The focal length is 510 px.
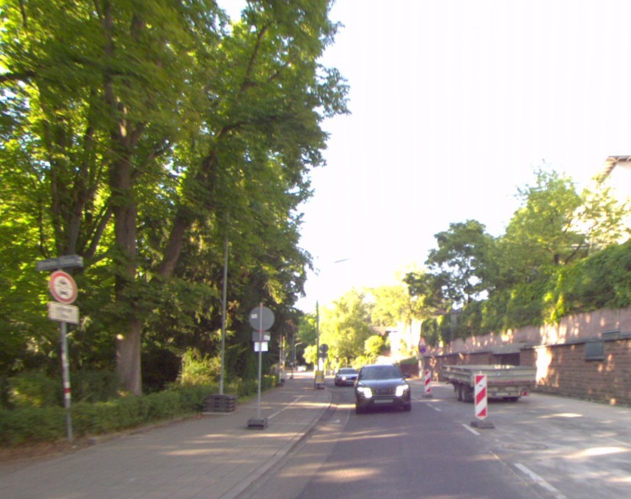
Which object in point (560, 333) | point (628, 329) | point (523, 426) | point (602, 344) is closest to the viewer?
point (523, 426)

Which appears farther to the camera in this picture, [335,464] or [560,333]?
[560,333]

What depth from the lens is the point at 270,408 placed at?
18444 mm

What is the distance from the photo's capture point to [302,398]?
23.5m

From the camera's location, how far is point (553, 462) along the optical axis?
24.2 feet

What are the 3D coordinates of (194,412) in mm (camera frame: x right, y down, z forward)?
(-3498, 4856, 15423)

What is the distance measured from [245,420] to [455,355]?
28518 millimetres

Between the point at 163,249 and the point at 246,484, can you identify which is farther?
the point at 163,249

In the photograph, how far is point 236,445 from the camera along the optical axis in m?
10.1

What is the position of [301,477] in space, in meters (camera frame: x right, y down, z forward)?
(-0.20, 3.41, 7.37)

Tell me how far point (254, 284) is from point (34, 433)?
38.0ft

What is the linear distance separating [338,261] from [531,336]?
13926mm

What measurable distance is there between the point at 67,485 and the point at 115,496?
1.12 m

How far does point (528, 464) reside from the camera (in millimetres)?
7293

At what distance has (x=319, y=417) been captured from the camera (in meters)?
15.8

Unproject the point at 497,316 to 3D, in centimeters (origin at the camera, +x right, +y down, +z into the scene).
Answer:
(1206, 419, 3207)

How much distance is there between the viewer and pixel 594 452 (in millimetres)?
7891

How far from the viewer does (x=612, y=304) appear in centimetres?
1782

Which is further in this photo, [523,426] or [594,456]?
[523,426]

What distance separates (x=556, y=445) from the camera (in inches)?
350

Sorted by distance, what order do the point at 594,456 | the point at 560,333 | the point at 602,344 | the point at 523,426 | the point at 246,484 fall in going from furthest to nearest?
the point at 560,333, the point at 602,344, the point at 523,426, the point at 594,456, the point at 246,484

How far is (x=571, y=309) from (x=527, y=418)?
31.8 ft

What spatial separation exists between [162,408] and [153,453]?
10.8 feet
